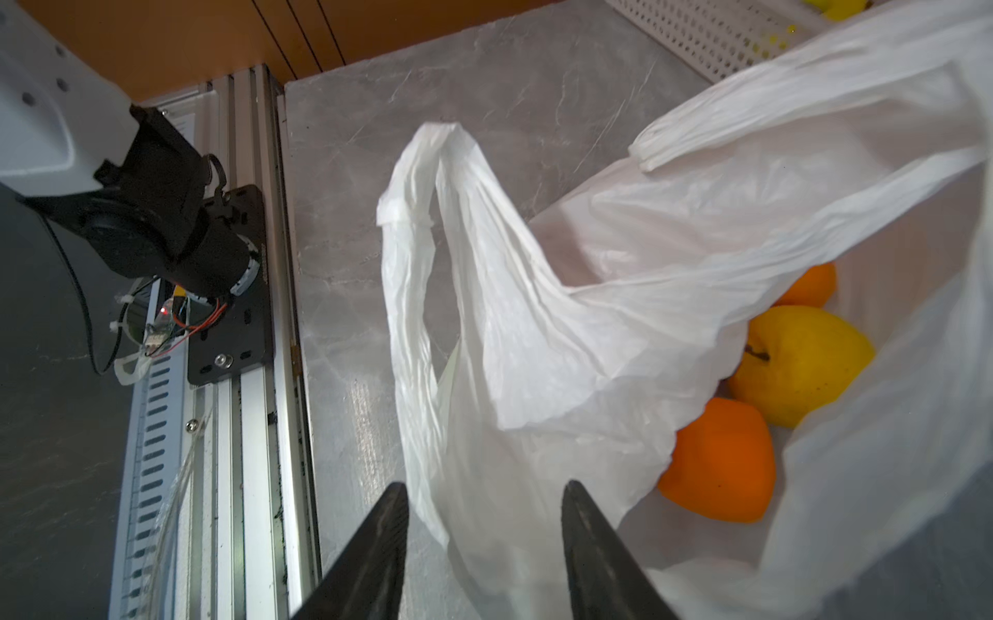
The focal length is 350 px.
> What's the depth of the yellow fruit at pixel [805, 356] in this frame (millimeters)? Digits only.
216
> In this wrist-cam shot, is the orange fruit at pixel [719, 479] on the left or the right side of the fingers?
right
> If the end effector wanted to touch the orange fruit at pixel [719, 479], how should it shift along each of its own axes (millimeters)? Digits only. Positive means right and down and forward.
(135, 86, 71)
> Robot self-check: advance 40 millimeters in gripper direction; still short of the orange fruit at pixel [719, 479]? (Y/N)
Y.
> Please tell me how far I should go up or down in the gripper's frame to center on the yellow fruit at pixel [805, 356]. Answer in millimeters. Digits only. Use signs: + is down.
38
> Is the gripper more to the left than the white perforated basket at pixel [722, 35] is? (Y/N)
Y.
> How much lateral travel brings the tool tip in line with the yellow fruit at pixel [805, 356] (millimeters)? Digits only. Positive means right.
201
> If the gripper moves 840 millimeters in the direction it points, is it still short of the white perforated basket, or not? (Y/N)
N.
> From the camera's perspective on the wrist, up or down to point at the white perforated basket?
up
